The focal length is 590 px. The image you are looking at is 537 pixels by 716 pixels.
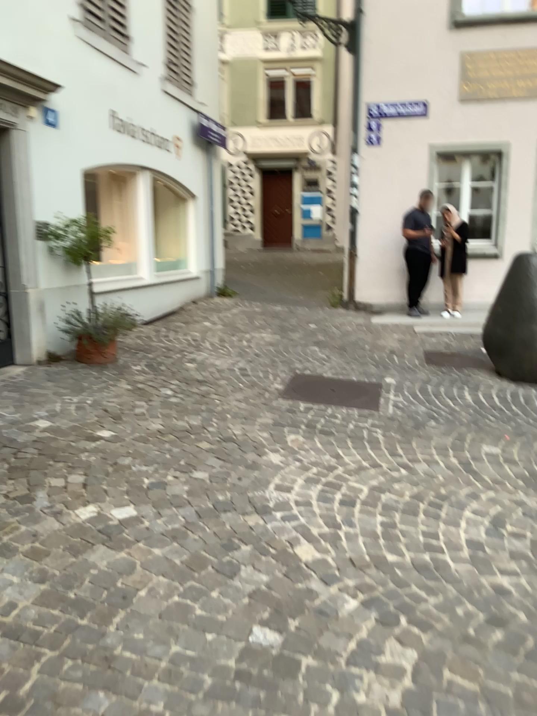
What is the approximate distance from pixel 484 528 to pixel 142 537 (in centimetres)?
171

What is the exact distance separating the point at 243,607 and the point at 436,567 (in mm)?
938

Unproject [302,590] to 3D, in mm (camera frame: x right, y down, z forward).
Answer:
(128, 927, 2338)

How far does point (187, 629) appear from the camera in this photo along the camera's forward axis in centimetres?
206

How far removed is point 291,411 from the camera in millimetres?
4562

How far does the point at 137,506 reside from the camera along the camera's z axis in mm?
2848

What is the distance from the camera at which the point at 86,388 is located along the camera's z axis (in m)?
4.72

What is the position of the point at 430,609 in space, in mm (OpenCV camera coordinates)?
(633, 997, 2320)

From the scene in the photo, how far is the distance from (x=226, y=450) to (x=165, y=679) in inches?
74.7

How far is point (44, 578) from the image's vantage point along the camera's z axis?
2.25 meters

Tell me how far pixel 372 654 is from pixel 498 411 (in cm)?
331

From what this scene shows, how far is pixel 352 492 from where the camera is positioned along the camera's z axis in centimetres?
325

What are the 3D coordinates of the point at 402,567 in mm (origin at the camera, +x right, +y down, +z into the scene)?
(582, 927, 2584)

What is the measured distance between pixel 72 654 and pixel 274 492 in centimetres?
144

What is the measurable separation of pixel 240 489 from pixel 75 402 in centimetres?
178

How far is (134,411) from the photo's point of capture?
4258 millimetres

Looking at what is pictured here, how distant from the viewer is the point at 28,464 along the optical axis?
321cm

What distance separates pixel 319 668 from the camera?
6.36 ft
